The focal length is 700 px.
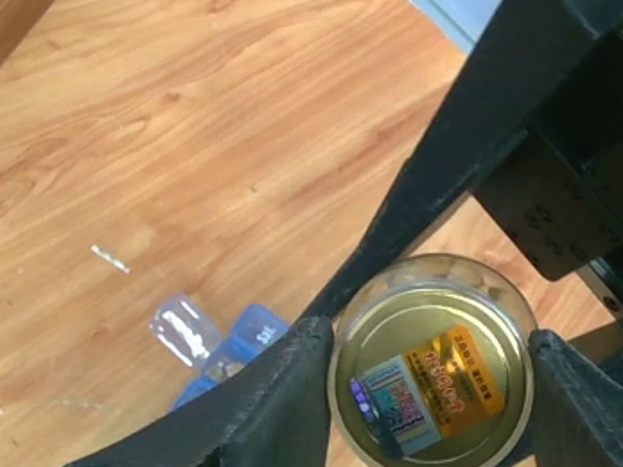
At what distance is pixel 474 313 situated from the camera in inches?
5.17

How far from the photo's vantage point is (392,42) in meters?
0.622

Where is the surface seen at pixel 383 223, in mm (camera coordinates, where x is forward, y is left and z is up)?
(172, -18, 2)

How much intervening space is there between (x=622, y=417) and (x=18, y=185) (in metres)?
0.427

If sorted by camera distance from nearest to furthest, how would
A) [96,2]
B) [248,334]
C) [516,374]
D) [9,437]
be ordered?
[516,374]
[9,437]
[248,334]
[96,2]

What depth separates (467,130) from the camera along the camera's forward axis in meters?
0.156

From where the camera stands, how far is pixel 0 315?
41.4 centimetres

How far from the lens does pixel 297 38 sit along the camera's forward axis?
587 mm

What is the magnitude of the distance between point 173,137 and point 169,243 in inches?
3.25

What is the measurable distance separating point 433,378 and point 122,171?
381 mm

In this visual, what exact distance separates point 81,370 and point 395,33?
1.283 feet

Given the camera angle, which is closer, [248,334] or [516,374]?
[516,374]

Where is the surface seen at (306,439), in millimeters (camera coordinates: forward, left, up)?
(119, 1, -35)

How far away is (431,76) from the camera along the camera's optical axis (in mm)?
616

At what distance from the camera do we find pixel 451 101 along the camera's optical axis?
6.18 inches

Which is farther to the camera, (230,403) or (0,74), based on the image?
(0,74)

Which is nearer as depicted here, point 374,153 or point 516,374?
point 516,374

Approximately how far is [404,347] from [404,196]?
46 millimetres

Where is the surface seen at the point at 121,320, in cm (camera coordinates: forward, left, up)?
(43.0, 10.9, -5.1)

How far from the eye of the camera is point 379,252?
6.81 inches

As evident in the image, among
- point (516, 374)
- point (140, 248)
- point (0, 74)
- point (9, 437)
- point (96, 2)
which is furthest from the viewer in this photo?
point (96, 2)

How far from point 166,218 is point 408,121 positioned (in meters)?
0.219

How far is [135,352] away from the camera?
1.389ft
